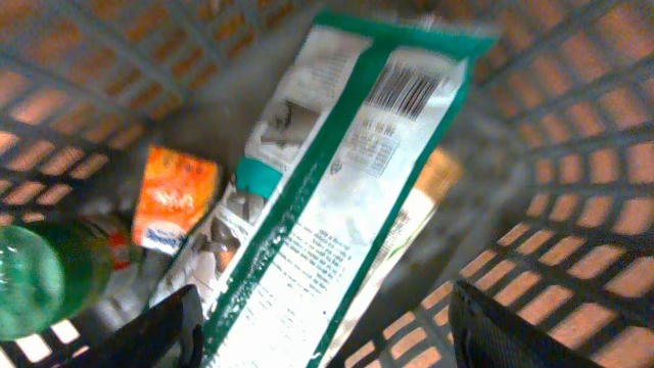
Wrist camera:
<question>Suppose a caption reads 'the green round lid appears on the right side of the pale green packet seen at column 375, row 81'. Is the caption in error?
a) no b) yes</question>
<answer>b) yes</answer>
<question>In a frame centered on the pale green packet seen at column 375, row 81 with image x pointing right, is the x coordinate of the green round lid positive or negative?
a) negative b) positive</question>
<answer>a) negative</answer>
<question>With a dark bar growing down from the image's top, would the green round lid stay uncovered longer than the pale green packet seen at column 375, row 81?
a) no b) yes</question>
<answer>b) yes</answer>
